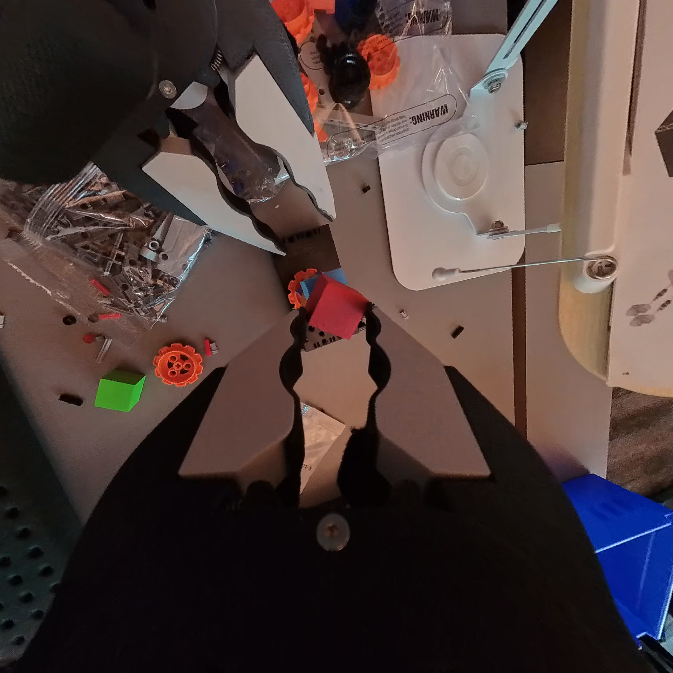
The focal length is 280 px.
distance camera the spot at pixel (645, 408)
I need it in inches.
About 62.9 inches
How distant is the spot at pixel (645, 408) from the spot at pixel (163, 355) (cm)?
About 236.4 centimeters
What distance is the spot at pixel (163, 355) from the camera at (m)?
About 0.246 meters
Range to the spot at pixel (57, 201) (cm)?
About 19.8 centimeters
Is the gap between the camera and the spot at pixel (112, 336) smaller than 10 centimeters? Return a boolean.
False
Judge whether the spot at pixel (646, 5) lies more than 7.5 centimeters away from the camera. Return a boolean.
True
